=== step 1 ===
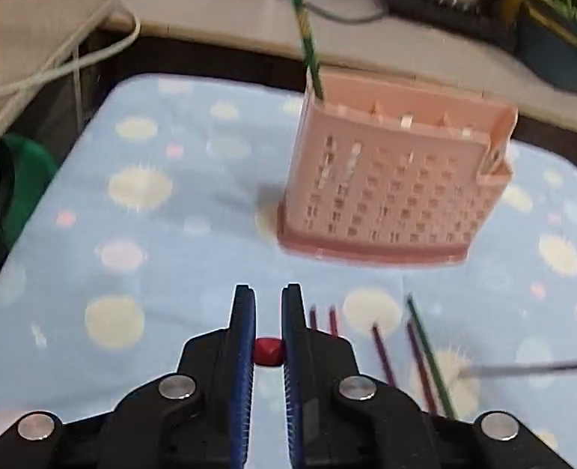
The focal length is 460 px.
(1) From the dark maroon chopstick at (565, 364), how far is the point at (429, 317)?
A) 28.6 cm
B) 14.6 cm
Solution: B)
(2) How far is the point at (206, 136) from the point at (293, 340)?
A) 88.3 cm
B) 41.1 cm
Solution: B)
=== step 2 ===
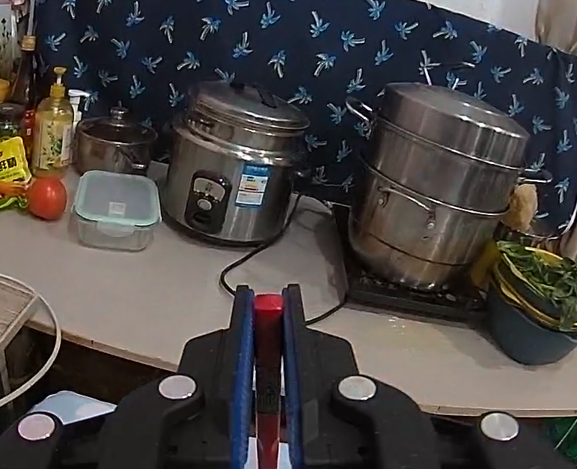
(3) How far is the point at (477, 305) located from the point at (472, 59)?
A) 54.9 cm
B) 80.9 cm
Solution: A)
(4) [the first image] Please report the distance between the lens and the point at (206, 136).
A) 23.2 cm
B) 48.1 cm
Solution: B)
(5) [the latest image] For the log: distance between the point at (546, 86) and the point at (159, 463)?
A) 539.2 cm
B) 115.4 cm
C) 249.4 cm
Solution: B)
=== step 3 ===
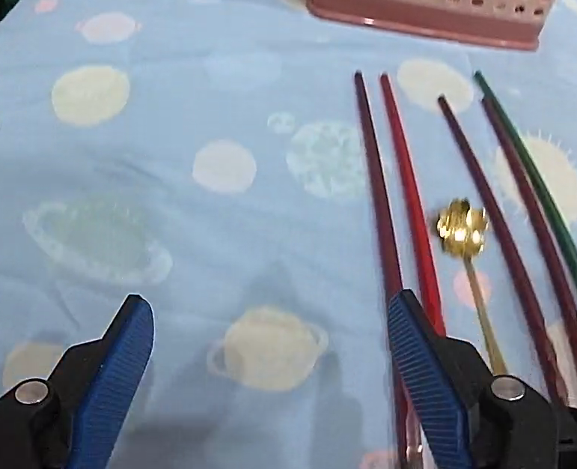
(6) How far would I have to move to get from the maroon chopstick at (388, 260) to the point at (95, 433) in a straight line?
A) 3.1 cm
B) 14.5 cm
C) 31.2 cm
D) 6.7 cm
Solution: B)
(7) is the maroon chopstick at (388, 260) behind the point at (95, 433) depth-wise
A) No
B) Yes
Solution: B)
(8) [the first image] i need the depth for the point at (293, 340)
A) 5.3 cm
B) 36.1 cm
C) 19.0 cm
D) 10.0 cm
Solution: D)
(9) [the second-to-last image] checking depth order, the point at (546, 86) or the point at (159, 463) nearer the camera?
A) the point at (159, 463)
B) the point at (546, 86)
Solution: A)
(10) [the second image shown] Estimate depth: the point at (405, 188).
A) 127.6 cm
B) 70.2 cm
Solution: B)
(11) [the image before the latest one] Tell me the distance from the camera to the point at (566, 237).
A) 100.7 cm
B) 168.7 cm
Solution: A)
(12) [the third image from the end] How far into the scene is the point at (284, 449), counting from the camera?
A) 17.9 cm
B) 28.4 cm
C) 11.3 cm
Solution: B)
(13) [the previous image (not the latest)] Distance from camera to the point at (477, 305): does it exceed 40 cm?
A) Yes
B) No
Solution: A)
